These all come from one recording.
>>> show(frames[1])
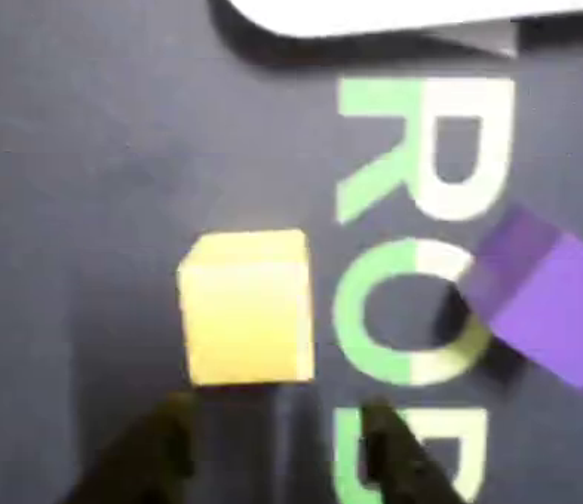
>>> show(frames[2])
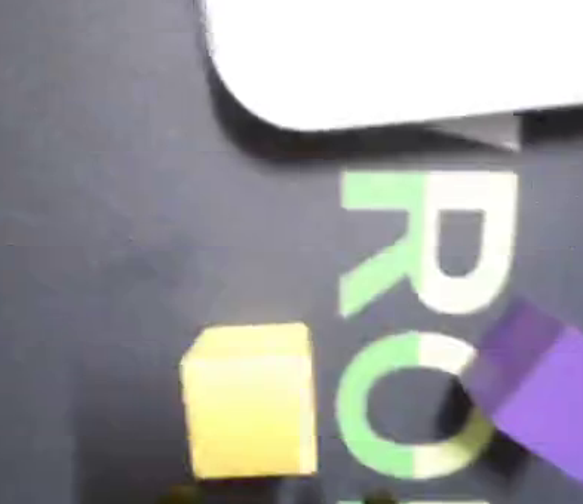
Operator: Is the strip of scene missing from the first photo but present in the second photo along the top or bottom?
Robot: Top.
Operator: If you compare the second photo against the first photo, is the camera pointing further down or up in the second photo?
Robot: Up.
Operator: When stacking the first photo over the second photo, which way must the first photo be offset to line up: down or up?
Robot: Down.
